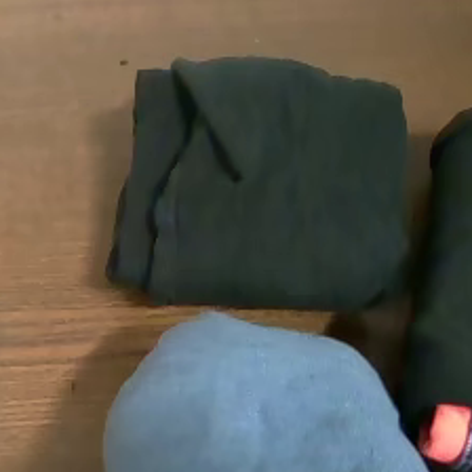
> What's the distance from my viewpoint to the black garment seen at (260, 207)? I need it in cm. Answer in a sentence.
Seen from the camera, the black garment seen at (260, 207) lies at a depth of 27.7 cm.
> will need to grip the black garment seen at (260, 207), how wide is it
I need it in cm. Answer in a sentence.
Measured across, the black garment seen at (260, 207) comes to 11.5 cm.
